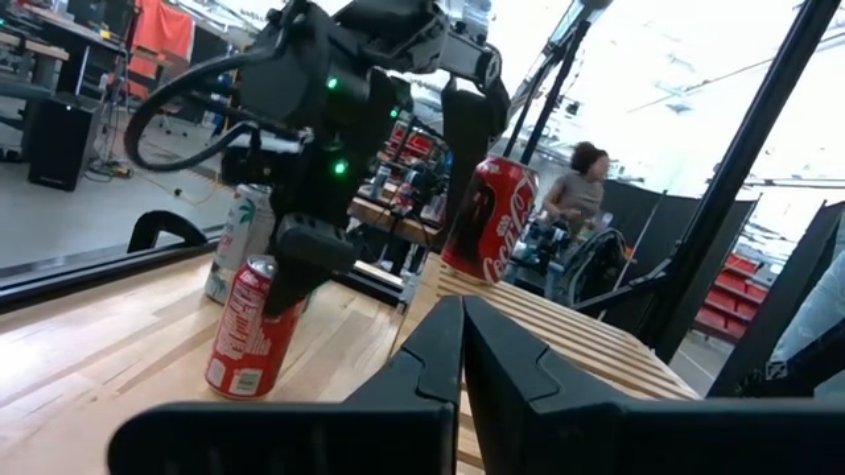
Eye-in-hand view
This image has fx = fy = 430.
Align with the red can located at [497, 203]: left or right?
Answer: right
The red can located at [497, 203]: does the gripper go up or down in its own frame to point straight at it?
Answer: It's down in the gripper's frame.
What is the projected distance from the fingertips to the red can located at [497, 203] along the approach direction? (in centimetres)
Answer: 34 cm ahead.
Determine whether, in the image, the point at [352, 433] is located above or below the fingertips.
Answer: In the image, the point at [352, 433] is below the fingertips.
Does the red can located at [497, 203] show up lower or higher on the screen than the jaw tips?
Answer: In the picture, the red can located at [497, 203] appears higher than the jaw tips.
